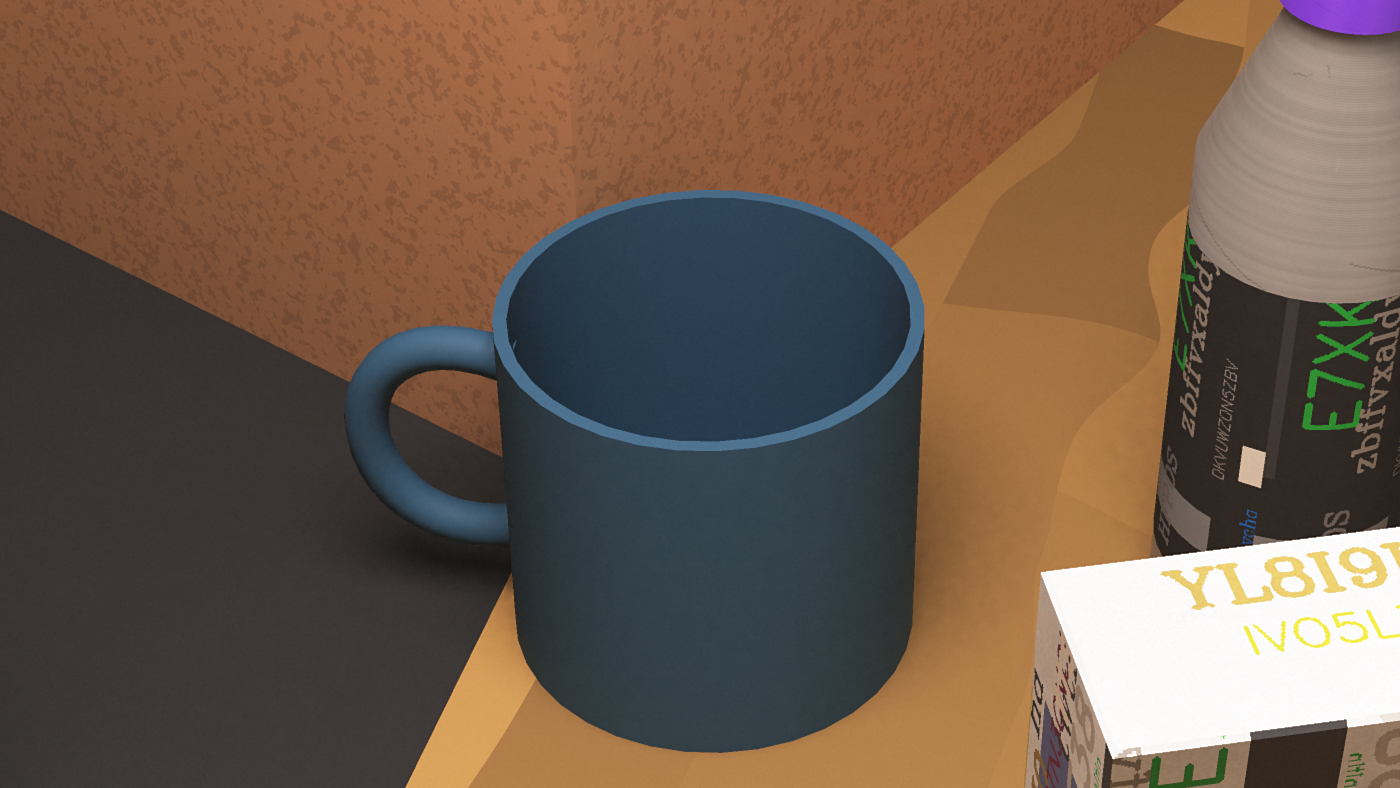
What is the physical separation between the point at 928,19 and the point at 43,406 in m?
0.246

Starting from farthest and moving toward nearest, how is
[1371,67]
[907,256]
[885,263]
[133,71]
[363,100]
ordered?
[907,256], [133,71], [363,100], [885,263], [1371,67]

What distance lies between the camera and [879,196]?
74.1cm

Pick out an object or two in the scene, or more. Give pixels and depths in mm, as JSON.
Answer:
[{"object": "mug", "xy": [690, 535], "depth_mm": 573}]

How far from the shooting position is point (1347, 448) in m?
0.592

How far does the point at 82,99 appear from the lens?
724 millimetres

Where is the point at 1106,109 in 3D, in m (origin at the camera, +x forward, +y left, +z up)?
(0.809, -0.117, 0.082)

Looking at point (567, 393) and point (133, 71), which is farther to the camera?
point (133, 71)

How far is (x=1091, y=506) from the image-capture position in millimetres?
674

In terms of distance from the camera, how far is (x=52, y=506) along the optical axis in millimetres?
680

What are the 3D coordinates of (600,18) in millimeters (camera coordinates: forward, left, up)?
(604, 21, 81)

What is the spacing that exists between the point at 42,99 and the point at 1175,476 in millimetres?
315

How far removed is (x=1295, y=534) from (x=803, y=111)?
16.6 centimetres

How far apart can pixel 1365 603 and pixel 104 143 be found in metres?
0.428

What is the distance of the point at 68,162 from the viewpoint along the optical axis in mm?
744

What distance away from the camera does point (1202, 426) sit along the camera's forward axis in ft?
1.978

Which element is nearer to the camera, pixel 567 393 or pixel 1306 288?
pixel 1306 288

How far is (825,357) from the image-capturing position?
644 mm
